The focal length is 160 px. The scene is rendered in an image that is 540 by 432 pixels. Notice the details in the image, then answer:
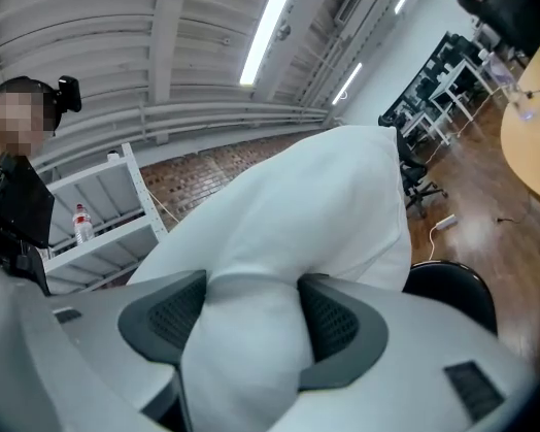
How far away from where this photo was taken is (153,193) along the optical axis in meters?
1.223

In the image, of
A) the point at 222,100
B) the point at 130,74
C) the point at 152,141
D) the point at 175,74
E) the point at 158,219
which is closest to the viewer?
the point at 158,219

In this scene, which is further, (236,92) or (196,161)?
(236,92)

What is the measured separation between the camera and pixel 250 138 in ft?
7.567

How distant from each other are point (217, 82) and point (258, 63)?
776 millimetres

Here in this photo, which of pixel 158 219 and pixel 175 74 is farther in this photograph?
pixel 175 74

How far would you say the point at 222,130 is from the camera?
2103 mm

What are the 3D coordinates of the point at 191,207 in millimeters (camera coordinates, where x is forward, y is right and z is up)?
(1359, -746, 67)

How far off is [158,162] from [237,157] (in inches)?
39.95

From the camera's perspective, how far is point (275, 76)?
71.32 inches

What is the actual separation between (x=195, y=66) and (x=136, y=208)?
5.666 ft

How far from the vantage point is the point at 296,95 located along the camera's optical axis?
2.920 m

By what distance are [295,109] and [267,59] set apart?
1.160 meters

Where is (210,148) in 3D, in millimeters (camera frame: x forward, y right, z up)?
(1820, -769, 877)

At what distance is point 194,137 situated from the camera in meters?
1.776

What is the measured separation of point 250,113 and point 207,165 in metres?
1.074

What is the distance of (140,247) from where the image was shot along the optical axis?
77.6 centimetres

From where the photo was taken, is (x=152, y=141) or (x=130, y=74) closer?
(x=130, y=74)

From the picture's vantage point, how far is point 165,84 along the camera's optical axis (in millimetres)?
952

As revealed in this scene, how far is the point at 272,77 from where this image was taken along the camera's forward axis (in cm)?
183.9

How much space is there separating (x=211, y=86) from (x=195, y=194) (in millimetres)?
1537

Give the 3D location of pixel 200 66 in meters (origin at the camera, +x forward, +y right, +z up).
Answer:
(1.221, -0.773, 1.758)

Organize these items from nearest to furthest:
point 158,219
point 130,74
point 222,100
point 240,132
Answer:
point 158,219 → point 130,74 → point 222,100 → point 240,132
